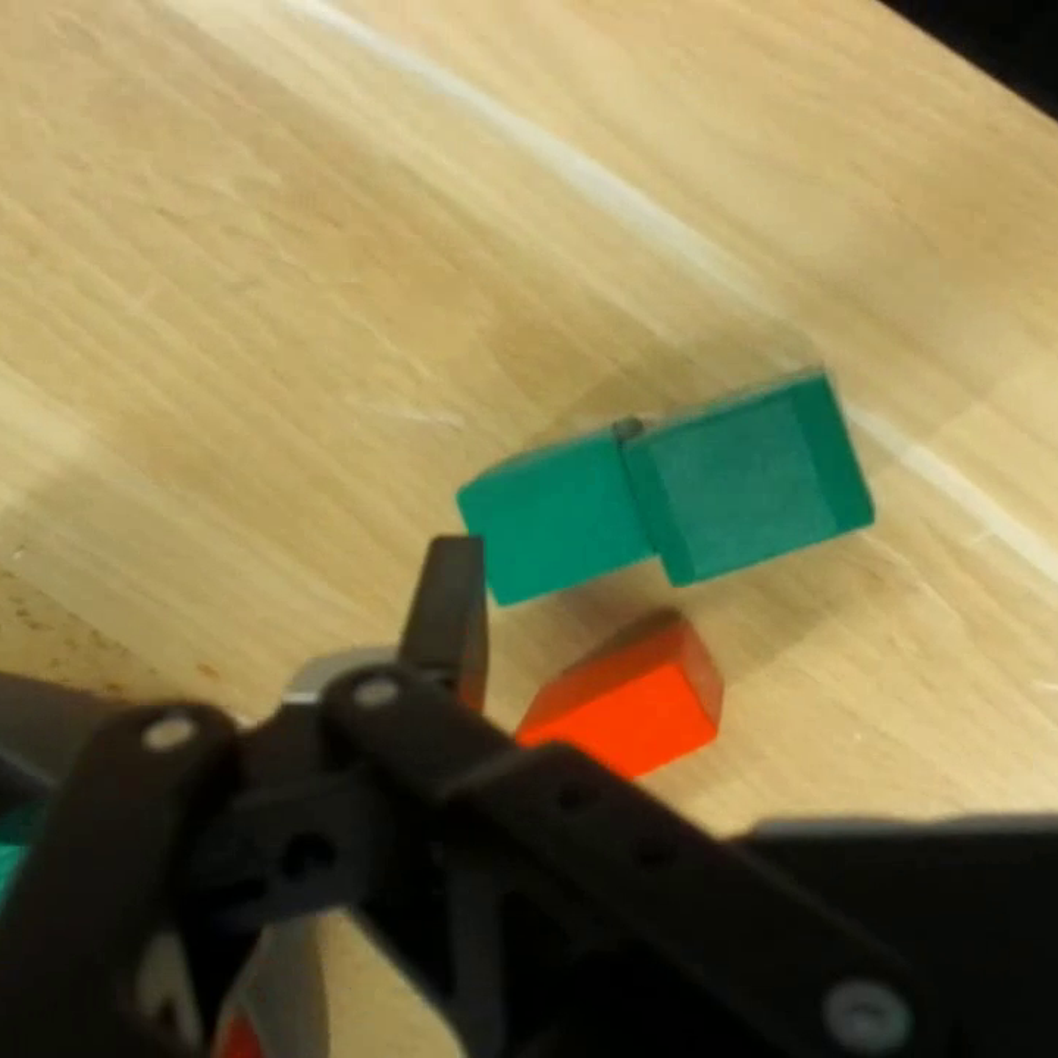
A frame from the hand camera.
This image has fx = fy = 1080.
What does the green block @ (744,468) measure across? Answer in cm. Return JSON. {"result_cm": 3.7}
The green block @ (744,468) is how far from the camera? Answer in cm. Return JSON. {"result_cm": 18.1}
